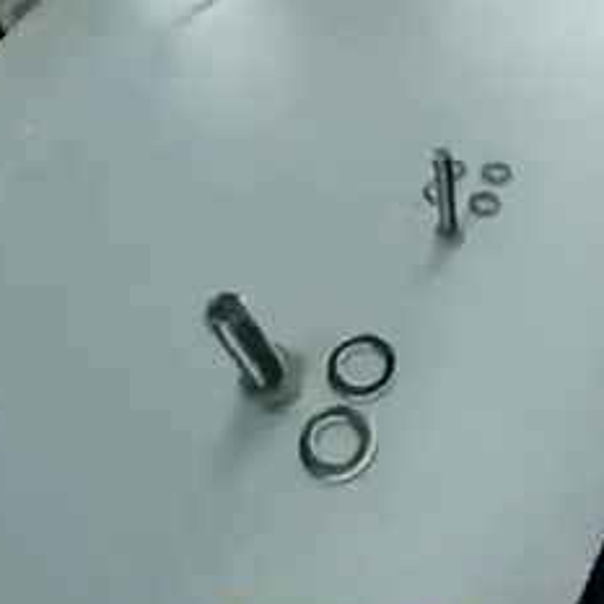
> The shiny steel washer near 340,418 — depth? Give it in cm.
25.7 centimeters
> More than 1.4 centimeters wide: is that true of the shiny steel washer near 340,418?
yes
